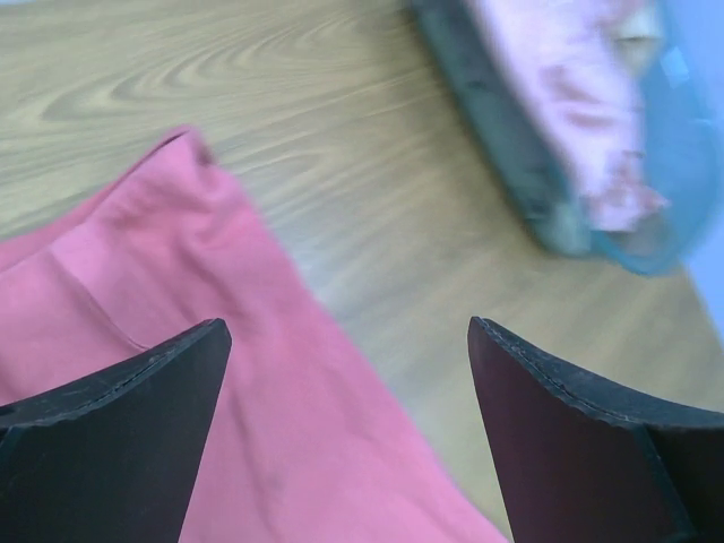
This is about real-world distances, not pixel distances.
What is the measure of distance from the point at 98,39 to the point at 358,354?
0.239 metres

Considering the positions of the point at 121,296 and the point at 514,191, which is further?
the point at 514,191

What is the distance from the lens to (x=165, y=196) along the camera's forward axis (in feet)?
0.818

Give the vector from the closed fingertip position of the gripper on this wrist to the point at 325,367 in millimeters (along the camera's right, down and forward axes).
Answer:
(-19, 39, 127)

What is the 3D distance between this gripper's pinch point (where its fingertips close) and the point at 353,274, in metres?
0.149

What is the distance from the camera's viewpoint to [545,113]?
29.2 centimetres

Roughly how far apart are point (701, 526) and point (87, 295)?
0.250m

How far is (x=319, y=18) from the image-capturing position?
12.61 inches

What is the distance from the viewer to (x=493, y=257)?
0.360 meters

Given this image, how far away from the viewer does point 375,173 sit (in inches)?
12.58

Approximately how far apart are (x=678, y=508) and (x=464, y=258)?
0.295m

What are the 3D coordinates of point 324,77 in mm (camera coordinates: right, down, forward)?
(-29, -142, 313)

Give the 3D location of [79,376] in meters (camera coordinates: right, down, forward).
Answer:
(-0.141, 0.048, 0.216)

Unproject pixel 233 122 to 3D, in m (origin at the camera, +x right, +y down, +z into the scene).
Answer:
(-0.082, -0.097, 0.276)

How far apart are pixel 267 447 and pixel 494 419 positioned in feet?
0.557

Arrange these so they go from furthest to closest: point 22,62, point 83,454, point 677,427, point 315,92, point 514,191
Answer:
1. point 514,191
2. point 315,92
3. point 22,62
4. point 83,454
5. point 677,427

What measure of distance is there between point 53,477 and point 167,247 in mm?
196

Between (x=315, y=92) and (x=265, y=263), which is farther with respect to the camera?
(x=315, y=92)

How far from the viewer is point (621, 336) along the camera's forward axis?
42.1cm

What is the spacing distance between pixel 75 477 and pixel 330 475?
216 mm

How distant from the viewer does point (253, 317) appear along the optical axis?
26.1 cm

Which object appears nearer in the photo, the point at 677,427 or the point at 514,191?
the point at 677,427

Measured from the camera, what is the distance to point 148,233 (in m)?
0.242

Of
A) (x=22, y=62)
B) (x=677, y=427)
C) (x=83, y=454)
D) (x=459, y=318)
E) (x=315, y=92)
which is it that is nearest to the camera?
(x=677, y=427)

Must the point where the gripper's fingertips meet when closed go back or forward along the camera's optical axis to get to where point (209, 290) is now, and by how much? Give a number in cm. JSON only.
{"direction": "forward", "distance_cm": 10.3}

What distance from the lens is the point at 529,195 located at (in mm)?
352

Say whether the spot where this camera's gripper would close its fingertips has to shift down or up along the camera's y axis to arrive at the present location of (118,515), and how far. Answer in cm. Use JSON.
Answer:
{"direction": "down", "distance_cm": 2.9}
